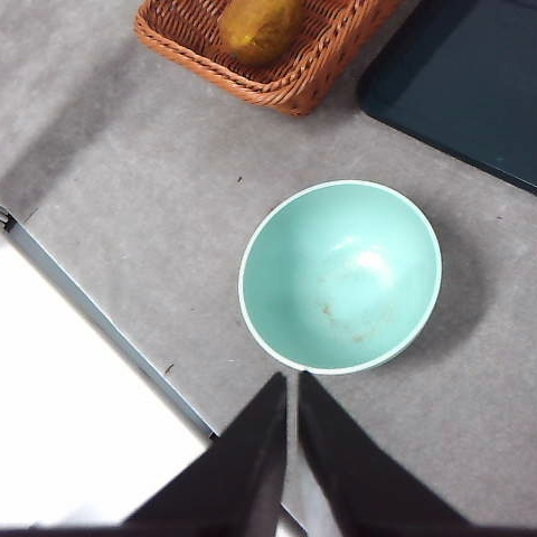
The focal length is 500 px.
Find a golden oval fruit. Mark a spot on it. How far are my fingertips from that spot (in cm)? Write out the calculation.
Where the fingertips would meet: at (293, 387), depth ≈ 12.3 cm
Golden oval fruit: at (258, 26), depth ≈ 39.8 cm
Ahead = object depth − fingertip depth = 39.8 − 12.3 = 27.5 cm
Right of the fingertips ≈ -2.5 cm
Down from the fingertips ≈ -21.9 cm
Total distance = √(ahead² + right² + down²) = √(27.5² + (-2.5)² + (-21.9)²) = 35.2 cm
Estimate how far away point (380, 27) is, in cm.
41.9
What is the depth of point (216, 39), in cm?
46.8
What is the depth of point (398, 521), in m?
0.066
